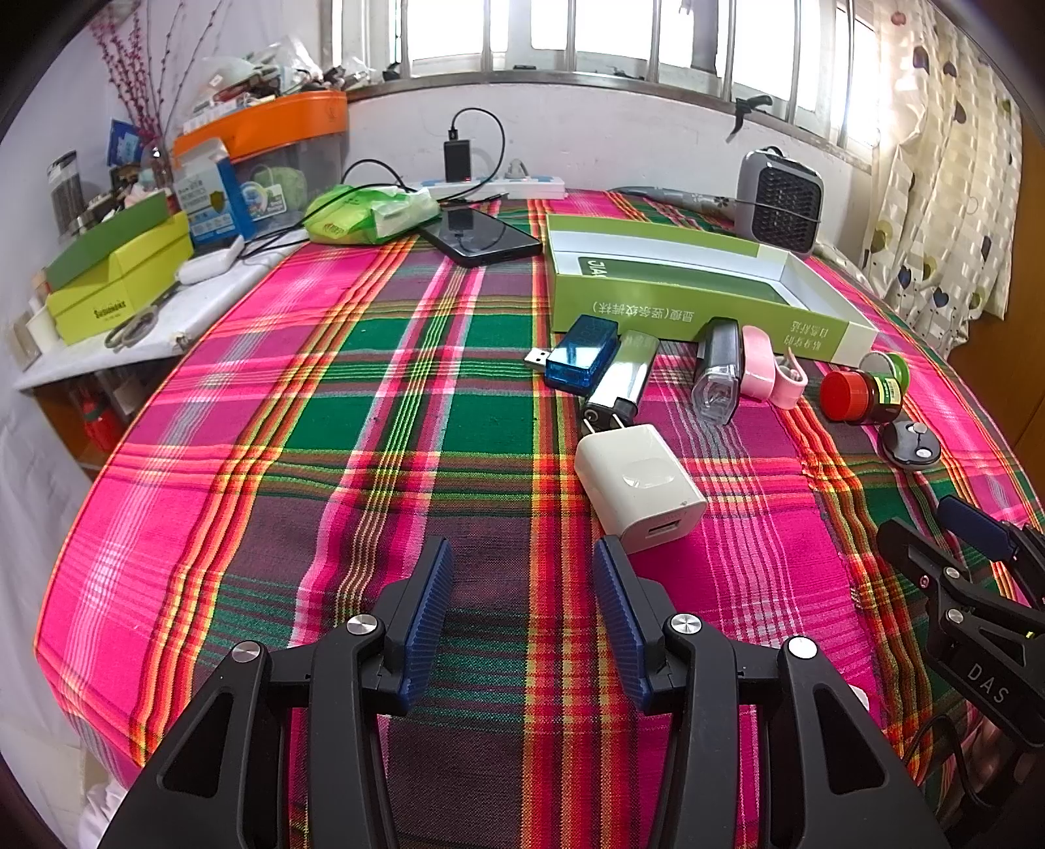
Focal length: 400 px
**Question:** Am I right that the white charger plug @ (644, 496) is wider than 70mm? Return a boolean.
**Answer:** false

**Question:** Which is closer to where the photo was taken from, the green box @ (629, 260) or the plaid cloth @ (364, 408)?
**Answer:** the plaid cloth

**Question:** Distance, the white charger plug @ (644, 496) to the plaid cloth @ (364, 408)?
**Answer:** around 129mm

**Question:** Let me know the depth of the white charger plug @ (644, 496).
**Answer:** around 119mm

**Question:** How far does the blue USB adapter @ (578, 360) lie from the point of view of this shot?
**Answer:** around 178mm

